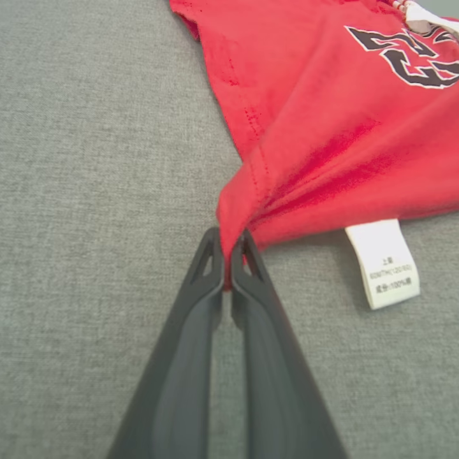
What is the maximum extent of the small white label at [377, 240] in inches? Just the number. 1.4
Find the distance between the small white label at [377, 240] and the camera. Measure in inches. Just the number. 5.0
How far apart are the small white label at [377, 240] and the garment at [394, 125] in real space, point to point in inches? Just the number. 3.5
